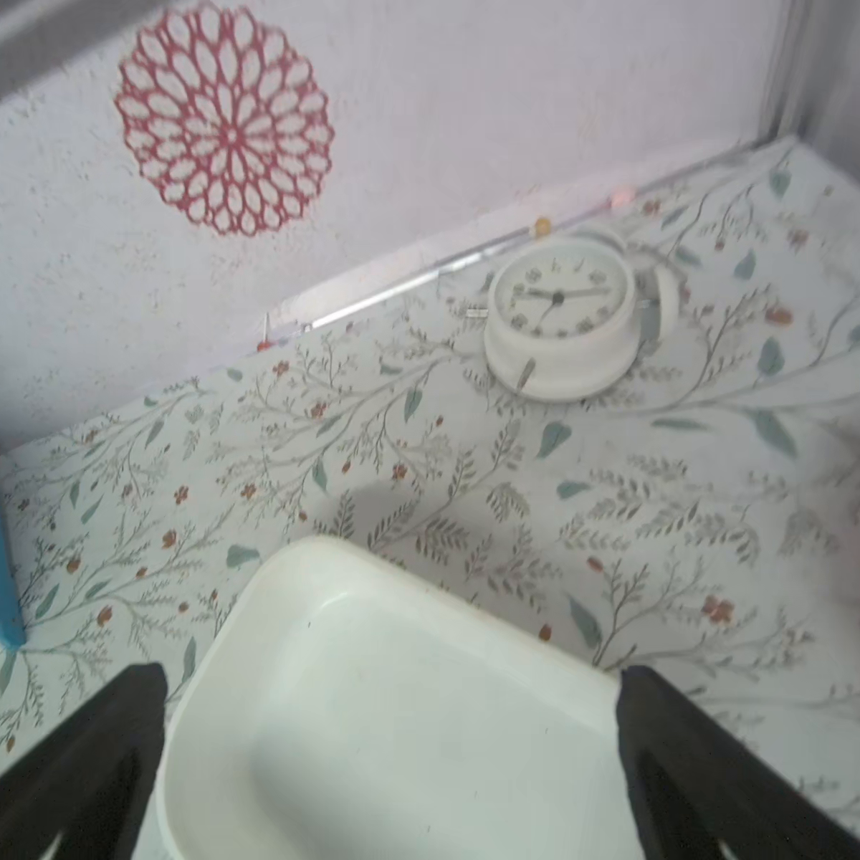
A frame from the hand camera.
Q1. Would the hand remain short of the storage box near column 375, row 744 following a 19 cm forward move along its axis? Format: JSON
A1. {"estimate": false}

